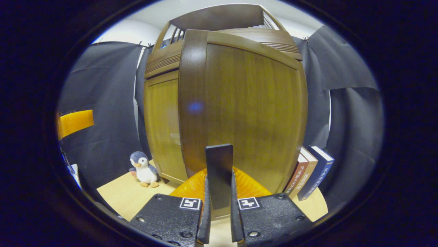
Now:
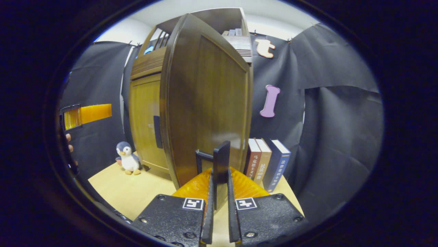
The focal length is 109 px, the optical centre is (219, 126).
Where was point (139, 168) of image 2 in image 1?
[157, 181]
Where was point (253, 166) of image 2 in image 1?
[297, 177]
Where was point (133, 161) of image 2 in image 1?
[150, 173]
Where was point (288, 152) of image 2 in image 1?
[332, 159]
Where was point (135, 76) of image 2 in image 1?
[150, 74]
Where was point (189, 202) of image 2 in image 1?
on the gripper
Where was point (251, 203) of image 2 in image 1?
on the gripper
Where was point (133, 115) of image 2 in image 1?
[150, 120]
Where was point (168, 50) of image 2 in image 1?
moved
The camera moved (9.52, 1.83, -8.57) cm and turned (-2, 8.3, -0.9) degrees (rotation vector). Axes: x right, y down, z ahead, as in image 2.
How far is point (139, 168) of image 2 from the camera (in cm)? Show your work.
Same point in image 1: (157, 181)
Lens distortion: too large to triangulate
Estimated depth ≈ 54.9 cm
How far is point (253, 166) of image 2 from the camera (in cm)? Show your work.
Same point in image 1: (297, 177)
Lens distortion: too large to triangulate
Estimated depth ≈ 41.5 cm
